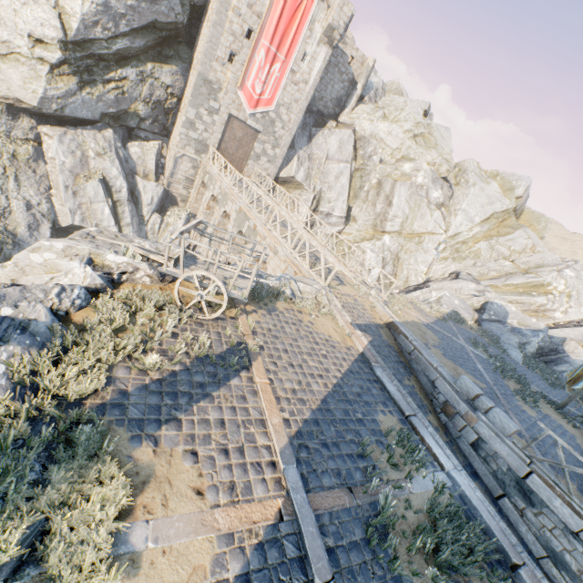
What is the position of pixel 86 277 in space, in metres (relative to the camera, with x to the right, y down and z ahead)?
(-4.05, -0.28, 5.75)

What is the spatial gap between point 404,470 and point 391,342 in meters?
6.77

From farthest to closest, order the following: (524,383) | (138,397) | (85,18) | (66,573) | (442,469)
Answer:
(85,18) → (524,383) → (442,469) → (138,397) → (66,573)

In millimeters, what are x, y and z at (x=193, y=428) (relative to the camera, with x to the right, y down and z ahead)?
(-1518, 2126, 4520)

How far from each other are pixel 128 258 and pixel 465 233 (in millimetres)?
29808

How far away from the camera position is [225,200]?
20203 millimetres

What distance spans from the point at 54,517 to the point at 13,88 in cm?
2391

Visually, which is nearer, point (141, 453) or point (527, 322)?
point (141, 453)

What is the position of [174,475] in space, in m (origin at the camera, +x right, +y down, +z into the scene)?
(-1.55, 2.43, 3.86)

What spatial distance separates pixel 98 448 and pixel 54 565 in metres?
1.20

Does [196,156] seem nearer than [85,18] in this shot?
No

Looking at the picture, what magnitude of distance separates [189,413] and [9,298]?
3.27 metres

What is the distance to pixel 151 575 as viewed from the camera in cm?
300

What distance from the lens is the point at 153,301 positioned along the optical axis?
245 inches

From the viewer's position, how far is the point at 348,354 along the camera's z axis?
343 inches

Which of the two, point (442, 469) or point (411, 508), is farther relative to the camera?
point (442, 469)

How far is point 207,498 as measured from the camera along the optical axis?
3.81m

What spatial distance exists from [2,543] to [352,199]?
105 ft

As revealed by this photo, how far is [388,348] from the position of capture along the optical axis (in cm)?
1169

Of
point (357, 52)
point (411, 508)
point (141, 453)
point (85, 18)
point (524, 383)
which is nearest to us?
point (141, 453)

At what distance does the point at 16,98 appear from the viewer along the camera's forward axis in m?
17.0

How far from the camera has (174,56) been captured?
20.9 m

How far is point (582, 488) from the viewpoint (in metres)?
8.72
